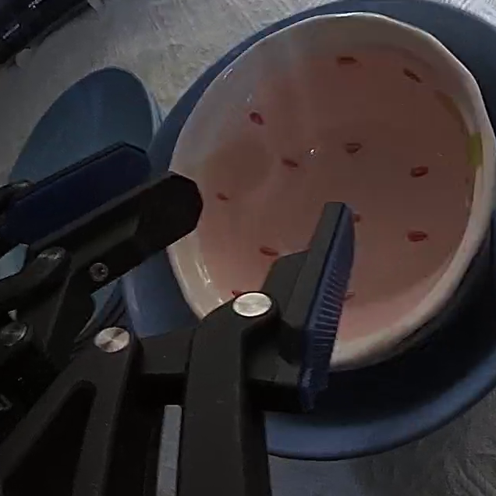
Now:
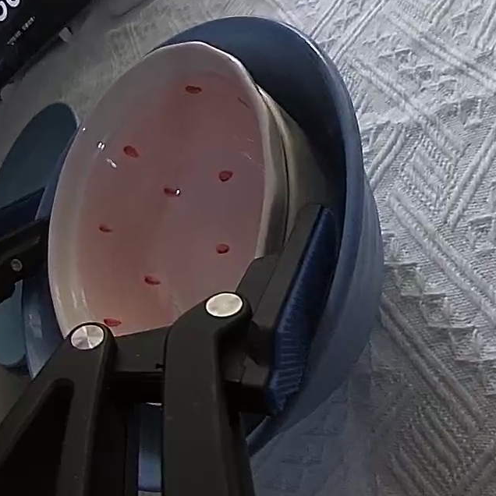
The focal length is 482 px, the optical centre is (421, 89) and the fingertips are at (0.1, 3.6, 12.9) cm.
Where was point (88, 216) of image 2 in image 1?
[208, 183]
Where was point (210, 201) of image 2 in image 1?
[334, 172]
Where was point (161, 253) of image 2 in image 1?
[277, 224]
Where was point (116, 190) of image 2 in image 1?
[237, 159]
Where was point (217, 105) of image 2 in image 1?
[373, 77]
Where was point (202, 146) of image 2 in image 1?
[336, 118]
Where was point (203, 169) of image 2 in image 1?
[328, 143]
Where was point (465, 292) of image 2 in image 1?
out of view
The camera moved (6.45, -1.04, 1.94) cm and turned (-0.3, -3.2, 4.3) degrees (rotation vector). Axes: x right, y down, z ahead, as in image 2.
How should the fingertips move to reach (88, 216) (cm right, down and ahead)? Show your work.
Same point in image 1: (208, 183)
Lens distortion: too large to triangulate
Estimated depth: about 15.0 cm
Right of the camera: about -13.0 cm
Down from the camera: about 5.0 cm
Offset = (right, down, depth) - fingertips = (-13.0, 5.0, 15.0) - (0.1, 3.6, 12.9) = (-13.1, 1.4, 2.1) cm
Would closing now pinch that exact spot? no
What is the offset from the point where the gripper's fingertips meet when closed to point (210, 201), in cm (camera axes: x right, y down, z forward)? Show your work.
Same point in image 1: (334, 172)
Lens distortion: too large to triangulate
Estimated depth: about 17.4 cm
Right of the camera: about -8.4 cm
Down from the camera: about 4.5 cm
Offset = (right, down, depth) - fingertips = (-8.4, 4.5, 17.4) - (0.1, 3.6, 12.9) = (-8.5, 0.9, 4.5) cm
Would closing now pinch that exact spot? no
